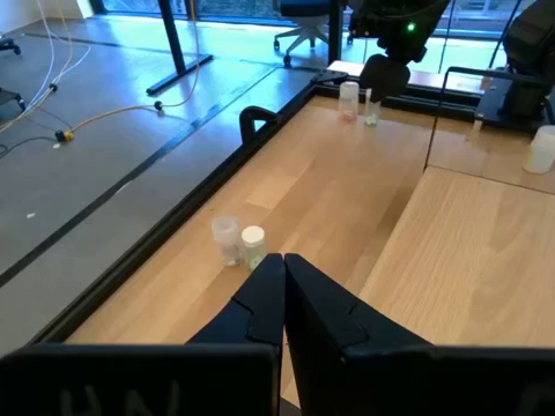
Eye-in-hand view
Query: Can you tell if the surface at x=100, y=51 is closer to the camera than the surface at x=86, y=24? Yes or no?
Result: yes
Query: Guess how far the surface at x=69, y=111 is from the lens.
Result: roughly 2.82m
Query: Compute the depth of the surface at x=152, y=299 in camera coordinates.
Result: roughly 0.44m
